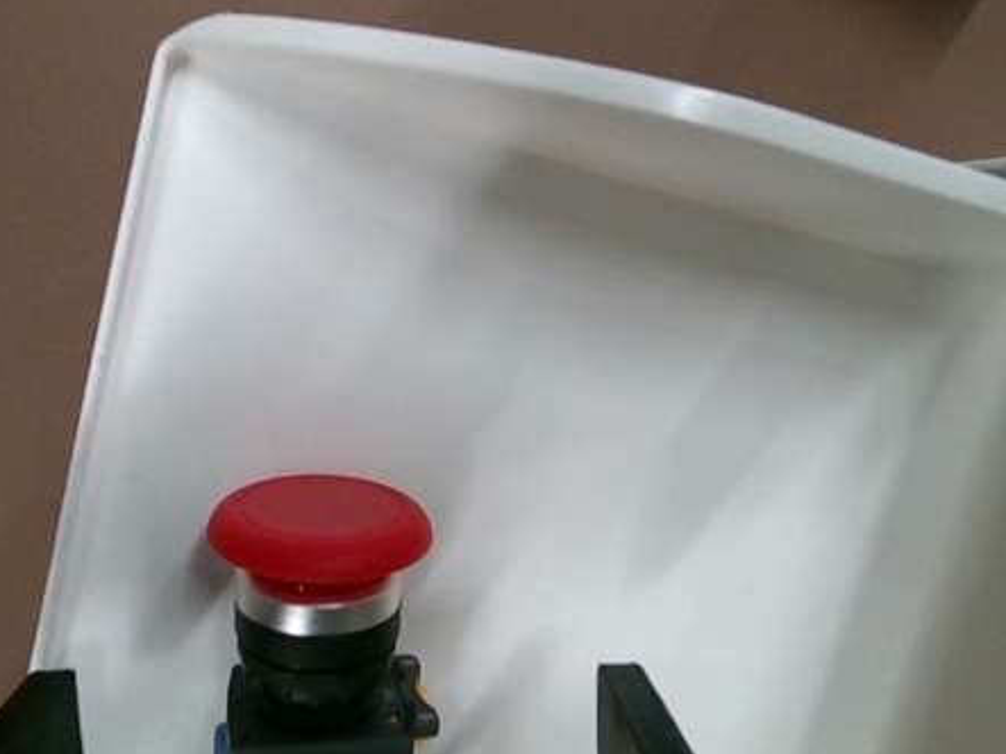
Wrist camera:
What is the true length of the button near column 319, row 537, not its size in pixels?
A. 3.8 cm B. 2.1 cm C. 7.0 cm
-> A. 3.8 cm
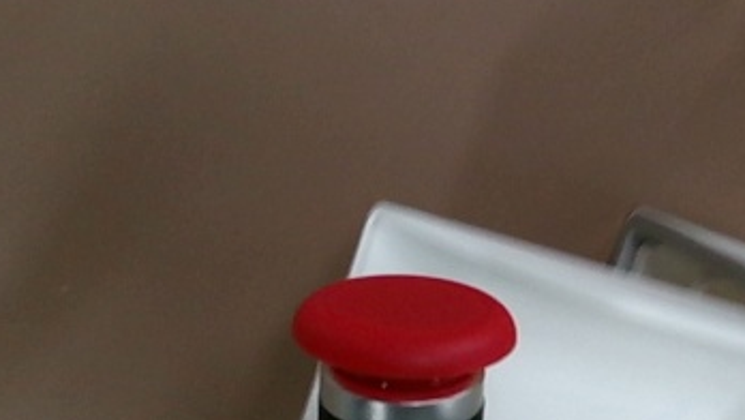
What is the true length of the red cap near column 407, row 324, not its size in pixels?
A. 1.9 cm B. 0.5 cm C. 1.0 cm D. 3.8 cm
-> D. 3.8 cm
